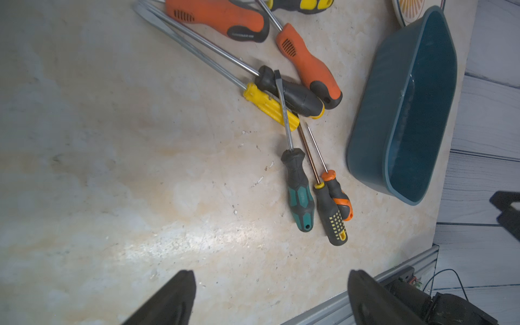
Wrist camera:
> If the end effector should aim straight at the teal screwdriver located at column 293, row 156, what in-plane move is needed in m?
Right 0.030 metres, up 0.013 metres
> Report the horizontal and vertical correction that brings the gripper in line with the teal storage box located at column 418, row 122. In m, please.
Right 0.271 metres, up 0.014 metres
> Along the line the hand is pointing, how far ahead of the fingertips does the teal screwdriver located at column 293, row 156 lie in m?
0.118 metres
> After going 0.19 metres forward, am I still short of the teal storage box located at column 418, row 122?
Yes
